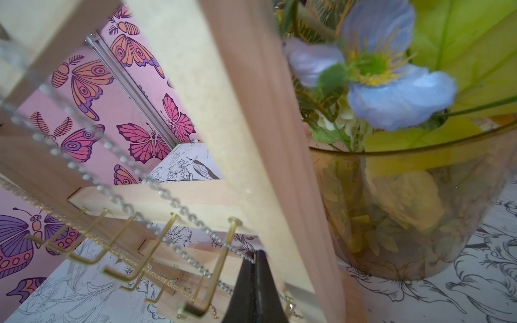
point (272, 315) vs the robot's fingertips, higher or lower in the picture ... lower
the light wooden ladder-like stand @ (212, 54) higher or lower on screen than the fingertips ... higher
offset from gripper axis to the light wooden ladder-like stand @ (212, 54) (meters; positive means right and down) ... (-0.008, -0.089)
